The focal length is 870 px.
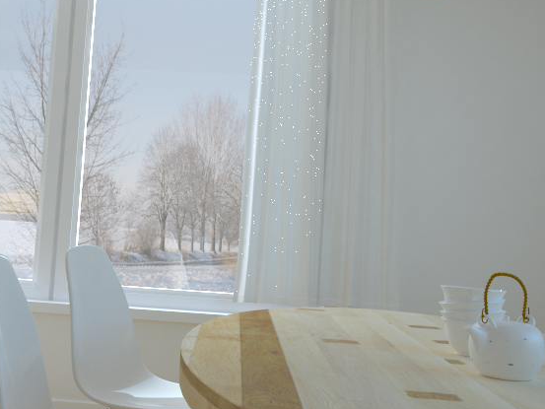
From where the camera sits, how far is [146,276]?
4.45 meters

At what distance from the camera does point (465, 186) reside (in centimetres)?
443

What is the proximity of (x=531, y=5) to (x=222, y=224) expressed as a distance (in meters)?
1.91

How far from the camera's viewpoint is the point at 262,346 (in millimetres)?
2063

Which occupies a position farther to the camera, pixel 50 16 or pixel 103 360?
pixel 50 16

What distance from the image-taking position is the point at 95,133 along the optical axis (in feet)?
14.6

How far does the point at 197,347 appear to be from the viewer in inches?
77.6

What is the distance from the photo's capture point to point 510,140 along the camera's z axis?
445 cm

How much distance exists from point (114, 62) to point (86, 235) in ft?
2.98

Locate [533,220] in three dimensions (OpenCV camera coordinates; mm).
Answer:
(1266, 68, 4444)

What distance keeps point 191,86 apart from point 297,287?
1153mm

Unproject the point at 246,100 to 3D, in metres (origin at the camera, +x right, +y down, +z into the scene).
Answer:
(-0.13, -0.54, 4.49)

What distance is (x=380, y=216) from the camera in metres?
4.35

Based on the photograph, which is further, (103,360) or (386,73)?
(386,73)

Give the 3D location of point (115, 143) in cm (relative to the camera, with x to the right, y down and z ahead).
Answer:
(-81, -31, 446)

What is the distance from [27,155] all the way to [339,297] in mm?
1735

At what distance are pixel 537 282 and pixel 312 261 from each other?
43.3 inches

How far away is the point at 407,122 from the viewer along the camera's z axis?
4.43 meters

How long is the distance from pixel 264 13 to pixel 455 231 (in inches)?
56.2

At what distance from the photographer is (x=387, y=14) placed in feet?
14.3

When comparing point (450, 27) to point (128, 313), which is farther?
point (450, 27)
